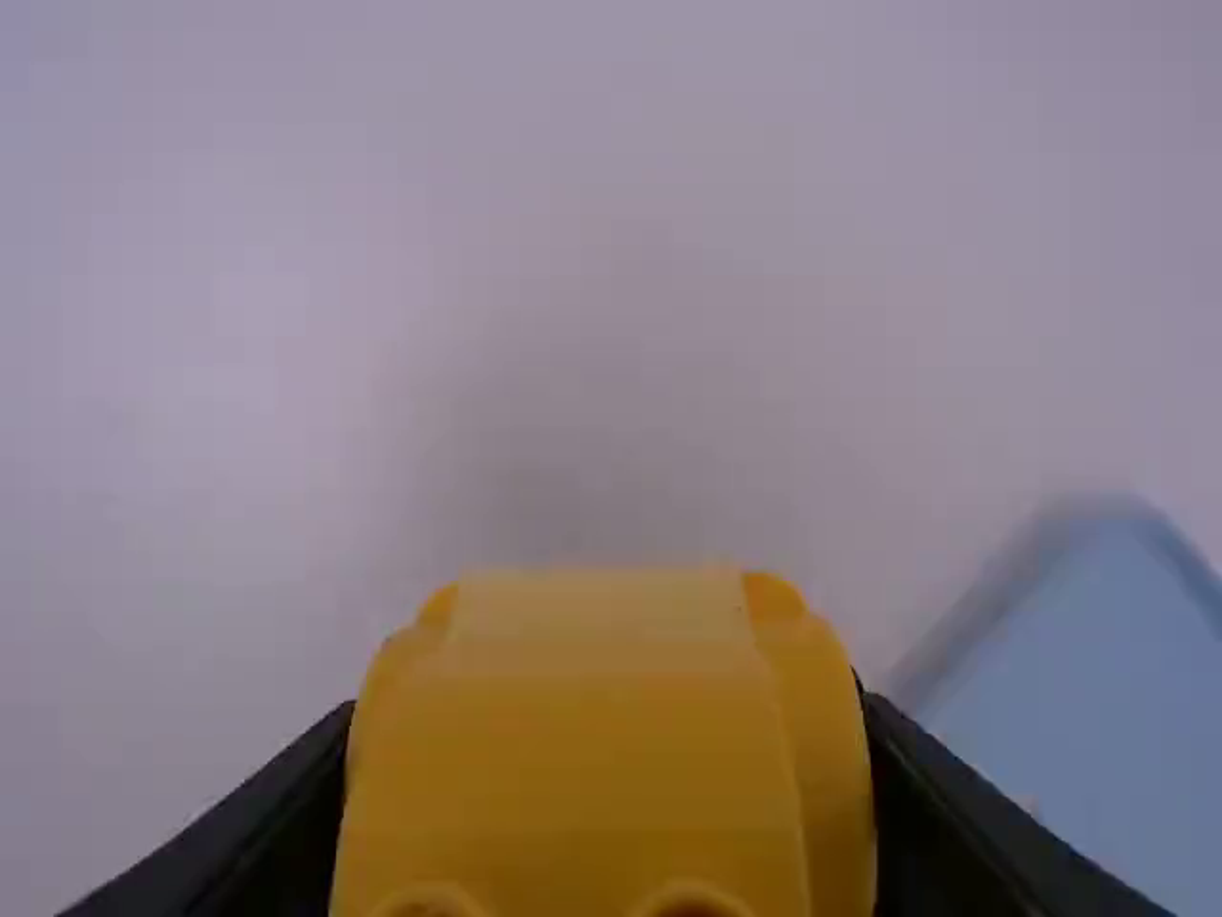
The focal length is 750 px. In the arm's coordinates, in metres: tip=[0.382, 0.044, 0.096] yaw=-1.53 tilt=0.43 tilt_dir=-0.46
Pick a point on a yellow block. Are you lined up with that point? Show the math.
Yellow block: at (592, 744)
Where the gripper would land: (618, 742)
Offset right in the picture ≈ -0.008 m
Offset up in the picture ≈ 0.011 m
Picture right, in the arm's axes = (cos(yaw), sin(yaw)) = (cos(-1.53), sin(-1.53)) = (0.041, -0.999)
Picture up, in the arm's axes = (-sin(yaw), cos(yaw)) = (0.999, 0.041)
Move = offset right × picture right + offset up × picture up = -0.008 × (0.041, -0.999) + 0.011 × (0.999, 0.041) = (0.011, 0.008) m
Goal = tip + move = (0.382, 0.044) + (0.011, 0.008) = (0.393, 0.052) m
Length of the move = √(0.011² + 0.008²) = 0.014 m
Lined up (within 0.02 m)? 0.014 < 0.02, so yes
